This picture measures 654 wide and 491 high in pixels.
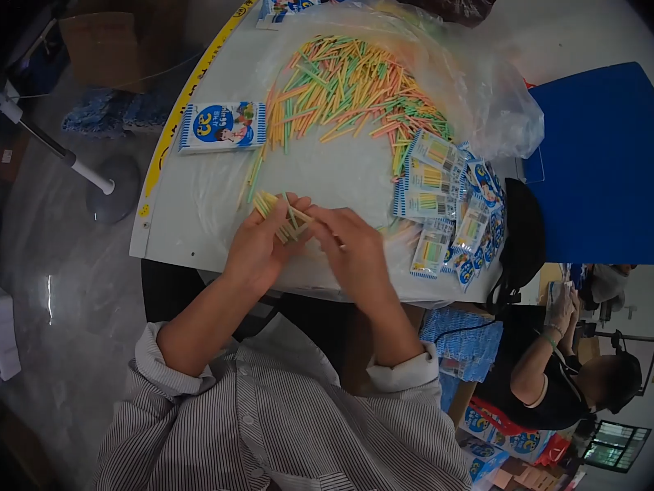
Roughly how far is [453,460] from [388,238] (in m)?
0.311

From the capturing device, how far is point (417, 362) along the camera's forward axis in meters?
0.271

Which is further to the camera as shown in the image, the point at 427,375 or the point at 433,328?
the point at 433,328

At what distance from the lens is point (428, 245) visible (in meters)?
0.378

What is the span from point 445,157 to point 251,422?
1.529ft

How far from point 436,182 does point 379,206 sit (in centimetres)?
10.7

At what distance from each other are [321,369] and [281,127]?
415 millimetres

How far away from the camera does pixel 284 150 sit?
0.315 m

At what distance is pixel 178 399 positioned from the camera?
0.205 m

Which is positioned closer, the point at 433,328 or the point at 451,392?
the point at 433,328

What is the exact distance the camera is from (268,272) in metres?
0.254

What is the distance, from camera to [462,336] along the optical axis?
1.822 feet

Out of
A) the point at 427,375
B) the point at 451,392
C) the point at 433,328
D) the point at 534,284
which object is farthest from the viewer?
the point at 451,392

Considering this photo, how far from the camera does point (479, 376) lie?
588 mm

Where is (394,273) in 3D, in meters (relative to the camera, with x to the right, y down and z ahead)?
(0.101, 0.042, 0.366)

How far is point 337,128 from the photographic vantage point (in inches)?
13.55

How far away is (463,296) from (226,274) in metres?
0.416

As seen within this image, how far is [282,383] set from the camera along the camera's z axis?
289 millimetres

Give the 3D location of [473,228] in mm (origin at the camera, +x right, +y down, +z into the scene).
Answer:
(253, -33, 382)

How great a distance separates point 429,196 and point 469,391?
67.2 cm

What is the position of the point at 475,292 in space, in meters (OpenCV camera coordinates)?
(0.306, 0.095, 0.445)

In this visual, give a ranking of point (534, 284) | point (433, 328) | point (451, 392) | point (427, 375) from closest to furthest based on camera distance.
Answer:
1. point (427, 375)
2. point (433, 328)
3. point (534, 284)
4. point (451, 392)

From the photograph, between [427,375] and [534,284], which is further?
[534,284]
